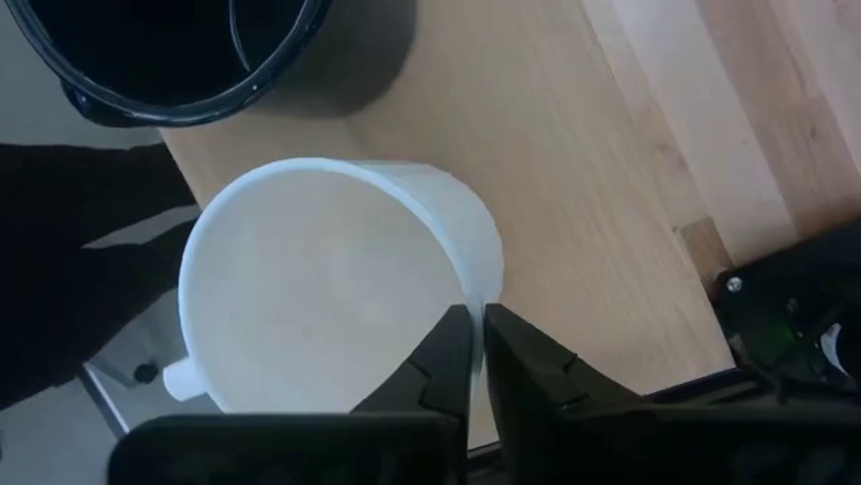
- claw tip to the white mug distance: 5.9 cm
